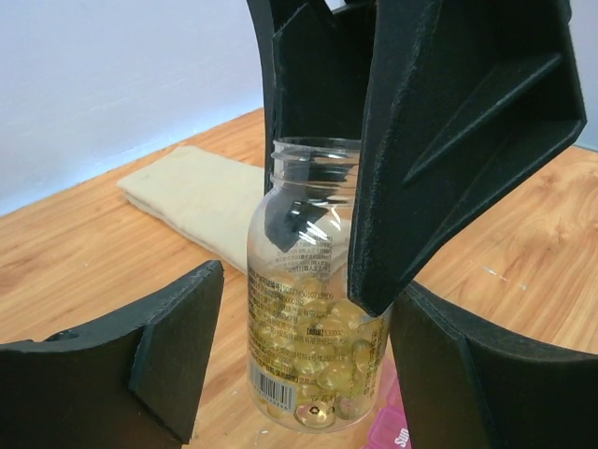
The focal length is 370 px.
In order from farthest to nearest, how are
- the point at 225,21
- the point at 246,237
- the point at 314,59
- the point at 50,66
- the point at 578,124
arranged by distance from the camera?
the point at 225,21 > the point at 50,66 > the point at 246,237 > the point at 314,59 > the point at 578,124

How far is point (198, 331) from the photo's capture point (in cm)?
11.7

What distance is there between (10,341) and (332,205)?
398mm

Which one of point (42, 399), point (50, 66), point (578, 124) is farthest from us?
point (50, 66)

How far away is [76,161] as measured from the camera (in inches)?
22.66

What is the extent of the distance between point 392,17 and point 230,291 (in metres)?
0.325

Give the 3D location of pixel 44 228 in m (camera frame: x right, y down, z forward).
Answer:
(-0.351, 0.001, 0.486)

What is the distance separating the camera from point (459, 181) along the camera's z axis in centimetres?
10.1

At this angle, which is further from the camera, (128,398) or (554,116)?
(554,116)

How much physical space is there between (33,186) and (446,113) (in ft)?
2.118

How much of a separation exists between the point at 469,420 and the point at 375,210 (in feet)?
0.158

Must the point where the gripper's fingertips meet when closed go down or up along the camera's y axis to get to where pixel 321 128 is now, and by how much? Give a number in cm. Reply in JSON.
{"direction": "up", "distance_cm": 5.6}

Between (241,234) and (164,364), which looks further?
(241,234)

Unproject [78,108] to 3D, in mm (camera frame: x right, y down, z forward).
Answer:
(-343, -181, 546)

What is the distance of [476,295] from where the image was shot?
335mm

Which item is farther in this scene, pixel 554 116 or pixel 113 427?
pixel 554 116

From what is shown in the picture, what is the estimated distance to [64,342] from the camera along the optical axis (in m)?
0.064

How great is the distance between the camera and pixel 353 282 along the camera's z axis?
3.72 inches

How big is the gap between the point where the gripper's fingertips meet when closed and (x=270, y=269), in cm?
4.2

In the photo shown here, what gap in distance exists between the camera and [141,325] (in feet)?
0.270

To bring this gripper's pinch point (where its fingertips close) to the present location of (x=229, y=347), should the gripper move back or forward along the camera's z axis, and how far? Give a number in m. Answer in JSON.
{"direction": "forward", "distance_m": 0.171}

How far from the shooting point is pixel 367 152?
8.7 cm

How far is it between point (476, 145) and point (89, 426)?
10.9 cm

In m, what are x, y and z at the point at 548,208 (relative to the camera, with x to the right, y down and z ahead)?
(0.281, -0.023, 0.416)

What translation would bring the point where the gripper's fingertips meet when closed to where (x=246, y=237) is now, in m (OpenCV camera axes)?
(-0.061, -0.009, 0.239)

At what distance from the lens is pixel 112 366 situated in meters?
0.065

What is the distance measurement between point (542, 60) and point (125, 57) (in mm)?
618
